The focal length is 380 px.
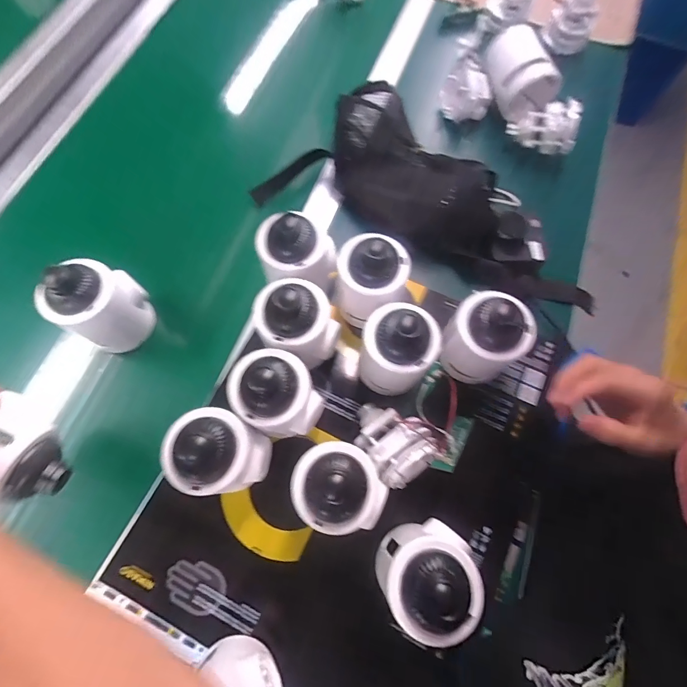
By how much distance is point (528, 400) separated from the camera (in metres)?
0.44

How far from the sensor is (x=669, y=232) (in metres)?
1.54

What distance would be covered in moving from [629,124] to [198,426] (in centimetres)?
163.0

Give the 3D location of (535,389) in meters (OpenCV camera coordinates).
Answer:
(0.225, 0.053, 0.441)

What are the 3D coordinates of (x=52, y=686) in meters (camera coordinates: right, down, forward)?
(-0.133, 0.157, 0.172)

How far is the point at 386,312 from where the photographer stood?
37.5cm

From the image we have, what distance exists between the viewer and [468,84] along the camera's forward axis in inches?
20.31

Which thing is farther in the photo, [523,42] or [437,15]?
[437,15]

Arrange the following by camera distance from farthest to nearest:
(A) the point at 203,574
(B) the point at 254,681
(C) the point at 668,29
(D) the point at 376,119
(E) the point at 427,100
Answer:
1. (C) the point at 668,29
2. (E) the point at 427,100
3. (D) the point at 376,119
4. (A) the point at 203,574
5. (B) the point at 254,681

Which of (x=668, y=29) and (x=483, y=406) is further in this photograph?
(x=668, y=29)

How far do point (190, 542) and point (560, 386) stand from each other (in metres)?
0.39

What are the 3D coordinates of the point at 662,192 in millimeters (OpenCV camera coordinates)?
(1215, -576, 1439)

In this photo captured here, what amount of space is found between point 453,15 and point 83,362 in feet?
2.43

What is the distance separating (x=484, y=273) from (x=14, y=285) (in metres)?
0.75

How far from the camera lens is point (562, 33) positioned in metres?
0.55

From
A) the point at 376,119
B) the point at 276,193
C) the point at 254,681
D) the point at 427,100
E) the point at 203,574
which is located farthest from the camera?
the point at 427,100

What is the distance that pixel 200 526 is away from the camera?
0.40 meters

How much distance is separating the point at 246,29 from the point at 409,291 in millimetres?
758

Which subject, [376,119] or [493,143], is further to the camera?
[493,143]

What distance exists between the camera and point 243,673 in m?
0.31

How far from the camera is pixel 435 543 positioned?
0.31m

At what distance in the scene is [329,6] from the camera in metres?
0.67

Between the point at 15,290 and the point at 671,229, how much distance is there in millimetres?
2111
